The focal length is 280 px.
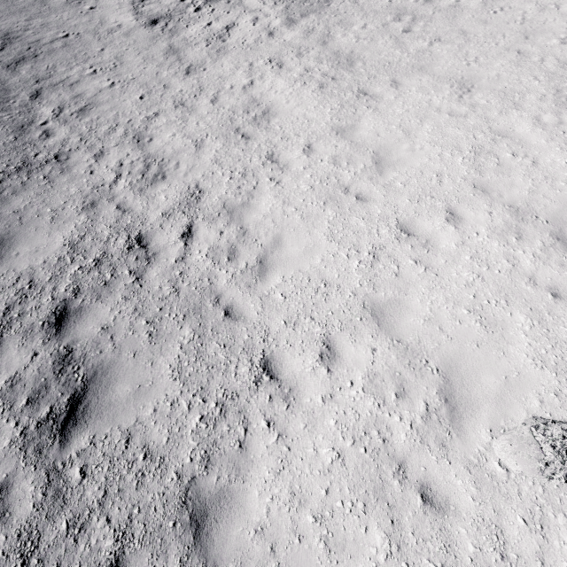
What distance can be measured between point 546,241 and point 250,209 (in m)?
6.28

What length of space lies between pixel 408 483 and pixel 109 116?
39.0 feet

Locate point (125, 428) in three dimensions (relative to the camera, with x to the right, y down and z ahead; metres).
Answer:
(-2.44, 2.24, 4.38)

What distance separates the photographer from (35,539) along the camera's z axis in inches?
143

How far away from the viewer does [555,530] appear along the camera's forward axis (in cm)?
353

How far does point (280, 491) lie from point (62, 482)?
306 centimetres

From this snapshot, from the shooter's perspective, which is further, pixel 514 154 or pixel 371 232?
pixel 514 154

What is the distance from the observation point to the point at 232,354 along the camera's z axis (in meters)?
5.11

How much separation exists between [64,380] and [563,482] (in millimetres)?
7435

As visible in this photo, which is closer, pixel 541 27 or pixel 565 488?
pixel 565 488

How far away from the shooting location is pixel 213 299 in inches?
225

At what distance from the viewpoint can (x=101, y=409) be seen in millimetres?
4504

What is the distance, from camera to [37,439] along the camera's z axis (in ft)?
13.9

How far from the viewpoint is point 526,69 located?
8.69m

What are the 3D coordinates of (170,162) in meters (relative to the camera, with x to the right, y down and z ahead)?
(-3.16, -3.38, 7.92)

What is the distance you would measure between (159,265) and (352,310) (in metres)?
4.14

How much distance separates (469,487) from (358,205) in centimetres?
553

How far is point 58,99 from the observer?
9.23 m

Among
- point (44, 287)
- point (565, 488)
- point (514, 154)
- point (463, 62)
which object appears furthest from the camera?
point (463, 62)

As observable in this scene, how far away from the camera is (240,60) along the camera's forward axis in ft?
35.9

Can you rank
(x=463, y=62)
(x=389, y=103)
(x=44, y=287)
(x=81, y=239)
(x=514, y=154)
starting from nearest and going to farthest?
1. (x=44, y=287)
2. (x=81, y=239)
3. (x=514, y=154)
4. (x=389, y=103)
5. (x=463, y=62)

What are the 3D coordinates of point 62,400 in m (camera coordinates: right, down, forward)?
(-3.54, 1.88, 4.54)

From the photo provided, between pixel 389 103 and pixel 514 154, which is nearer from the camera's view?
pixel 514 154
